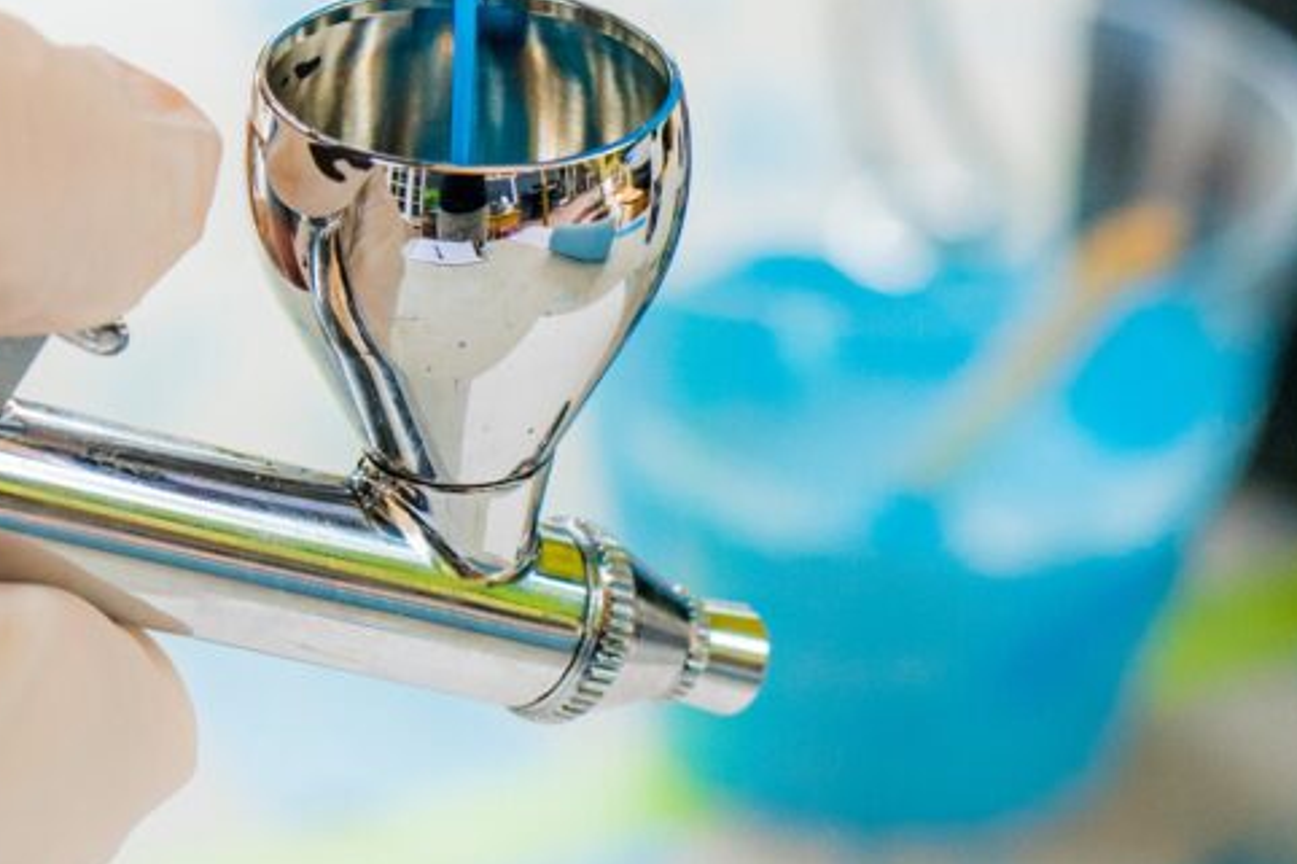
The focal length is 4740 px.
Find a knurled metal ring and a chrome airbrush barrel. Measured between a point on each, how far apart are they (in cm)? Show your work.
Knurled metal ring: at (601, 631), depth ≈ 31.2 cm
Chrome airbrush barrel: at (396, 335), depth ≈ 29.6 cm
Offset in the image plane ≈ 2.4 cm
Depth offset = 31.2 - 29.6 = 1.6 cm
Straight-line distance = √(offset in the image plane² + depth offset²) = √(2.4² + 1.6²) = 2.9 cm
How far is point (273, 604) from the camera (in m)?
0.308
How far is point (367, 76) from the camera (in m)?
0.308
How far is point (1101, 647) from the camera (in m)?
0.456
